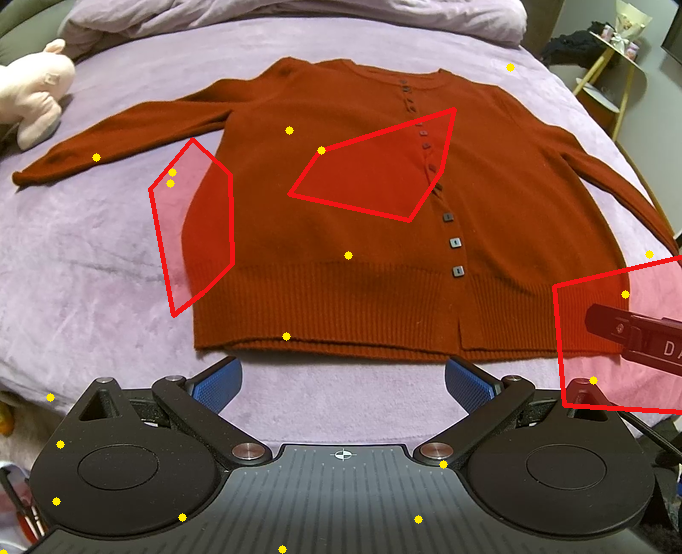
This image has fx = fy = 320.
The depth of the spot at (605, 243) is 12.1 inches.
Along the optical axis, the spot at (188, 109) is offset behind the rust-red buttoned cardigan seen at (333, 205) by 3.3 inches.
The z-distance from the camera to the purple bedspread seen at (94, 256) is 10.0 inches.
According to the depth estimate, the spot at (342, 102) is 15.1 inches from the camera.
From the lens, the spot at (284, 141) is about 13.2 inches away.
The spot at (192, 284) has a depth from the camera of 9.4 inches.
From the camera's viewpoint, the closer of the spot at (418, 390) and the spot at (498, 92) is the spot at (418, 390).
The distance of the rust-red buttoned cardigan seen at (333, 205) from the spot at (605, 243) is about 13.8 inches.
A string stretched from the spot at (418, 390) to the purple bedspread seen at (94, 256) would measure 12.9 inches.
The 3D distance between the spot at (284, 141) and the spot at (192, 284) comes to 7.8 inches.
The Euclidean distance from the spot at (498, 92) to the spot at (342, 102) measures 12.8 inches.
